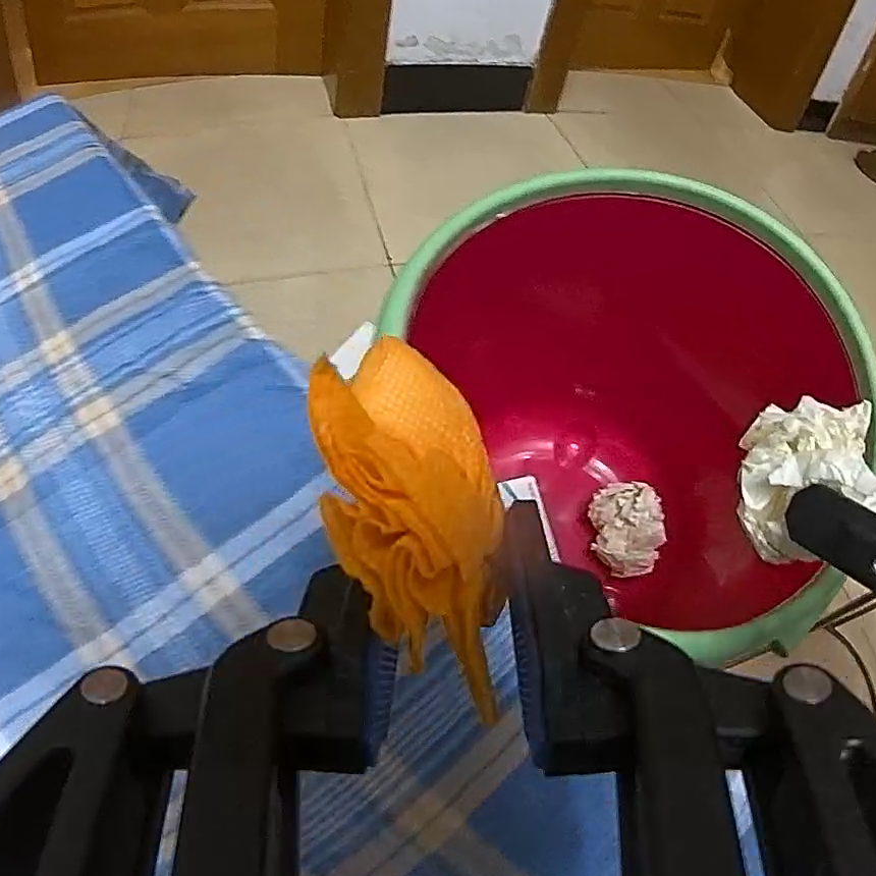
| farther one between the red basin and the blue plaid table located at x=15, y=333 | the red basin |
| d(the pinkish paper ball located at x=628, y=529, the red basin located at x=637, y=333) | 14.3 cm |
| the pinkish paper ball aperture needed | 5.6 cm |
